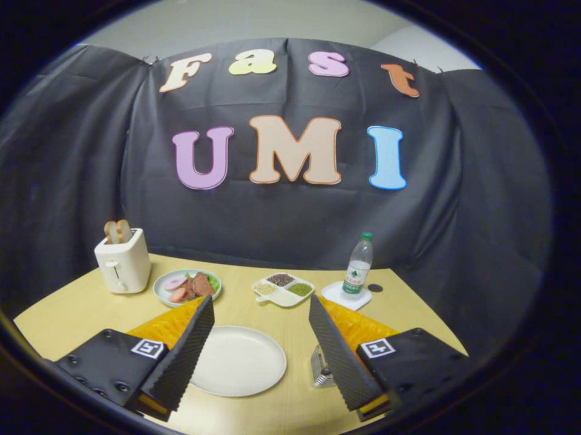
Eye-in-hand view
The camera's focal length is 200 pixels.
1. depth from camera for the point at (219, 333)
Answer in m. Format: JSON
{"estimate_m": 0.319}
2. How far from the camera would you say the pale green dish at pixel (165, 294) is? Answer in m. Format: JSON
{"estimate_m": 0.428}
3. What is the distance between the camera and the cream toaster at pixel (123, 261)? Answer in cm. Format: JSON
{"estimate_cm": 35.3}
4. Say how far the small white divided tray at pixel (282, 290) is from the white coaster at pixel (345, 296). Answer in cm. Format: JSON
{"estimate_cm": 19.0}
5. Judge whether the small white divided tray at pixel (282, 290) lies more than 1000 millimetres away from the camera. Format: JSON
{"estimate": false}
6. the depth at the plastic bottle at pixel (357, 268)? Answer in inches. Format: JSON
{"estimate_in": 20.0}
